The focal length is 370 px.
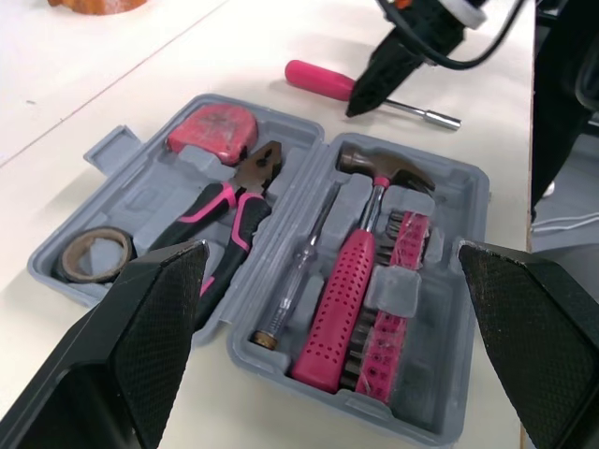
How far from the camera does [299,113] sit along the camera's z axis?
13.19 inches

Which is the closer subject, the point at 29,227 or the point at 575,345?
the point at 575,345

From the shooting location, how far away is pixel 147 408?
0.214 ft

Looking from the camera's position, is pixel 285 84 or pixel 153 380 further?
pixel 285 84

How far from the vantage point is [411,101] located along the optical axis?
1.178 ft

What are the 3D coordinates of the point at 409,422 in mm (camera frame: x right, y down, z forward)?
(53, 96, 177)

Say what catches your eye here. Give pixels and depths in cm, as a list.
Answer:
- slim screwdriver (297, 281): 22.1 cm

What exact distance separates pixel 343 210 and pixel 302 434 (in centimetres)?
13.8

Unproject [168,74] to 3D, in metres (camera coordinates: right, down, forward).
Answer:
(-0.134, -0.152, 0.371)

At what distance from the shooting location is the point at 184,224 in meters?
0.236

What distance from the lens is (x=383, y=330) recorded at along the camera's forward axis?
0.199 meters

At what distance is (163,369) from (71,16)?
532mm

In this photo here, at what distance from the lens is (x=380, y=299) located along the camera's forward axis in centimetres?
21.0

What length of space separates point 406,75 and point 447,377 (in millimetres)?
222

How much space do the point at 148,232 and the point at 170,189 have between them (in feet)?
0.137

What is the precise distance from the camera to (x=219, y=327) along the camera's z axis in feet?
0.667

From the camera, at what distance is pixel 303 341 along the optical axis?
0.660ft

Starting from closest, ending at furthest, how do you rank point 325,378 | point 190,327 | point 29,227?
point 190,327 → point 325,378 → point 29,227
